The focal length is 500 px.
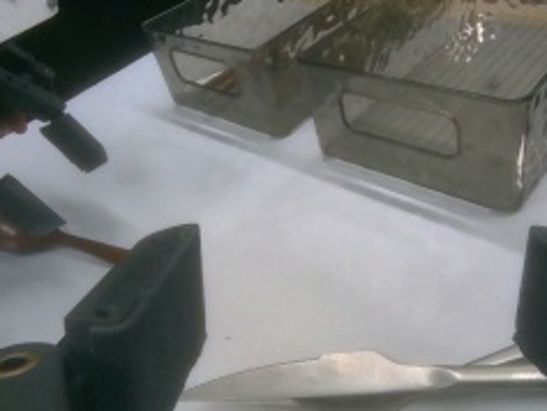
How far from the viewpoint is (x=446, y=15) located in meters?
0.441

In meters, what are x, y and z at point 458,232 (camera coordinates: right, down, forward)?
(0.107, 0.015, 0.283)

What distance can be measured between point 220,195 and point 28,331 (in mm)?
149

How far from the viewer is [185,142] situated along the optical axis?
43.9cm

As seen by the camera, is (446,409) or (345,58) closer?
(446,409)

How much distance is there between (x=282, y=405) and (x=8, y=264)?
0.244 metres

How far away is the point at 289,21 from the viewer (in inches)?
22.52

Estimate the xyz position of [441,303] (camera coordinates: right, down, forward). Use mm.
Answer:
(87, 50, 250)

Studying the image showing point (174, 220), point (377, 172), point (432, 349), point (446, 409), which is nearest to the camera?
point (446, 409)

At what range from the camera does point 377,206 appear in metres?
0.317

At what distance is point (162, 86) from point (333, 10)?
213mm

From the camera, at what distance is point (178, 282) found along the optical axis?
0.087 meters

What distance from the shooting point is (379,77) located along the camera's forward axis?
0.285m

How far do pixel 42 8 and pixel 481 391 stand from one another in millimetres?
298

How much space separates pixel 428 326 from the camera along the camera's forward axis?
0.242m

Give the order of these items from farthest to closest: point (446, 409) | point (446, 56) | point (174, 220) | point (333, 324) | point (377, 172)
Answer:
point (446, 56) → point (174, 220) → point (377, 172) → point (333, 324) → point (446, 409)

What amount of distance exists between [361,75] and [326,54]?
0.061 meters

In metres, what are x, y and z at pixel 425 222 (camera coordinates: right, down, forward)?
(0.092, 0.010, 0.295)

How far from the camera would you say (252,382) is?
0.740ft

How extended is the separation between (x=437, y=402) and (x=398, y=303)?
58mm

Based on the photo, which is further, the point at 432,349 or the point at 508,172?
the point at 508,172

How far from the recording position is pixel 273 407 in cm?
23.2
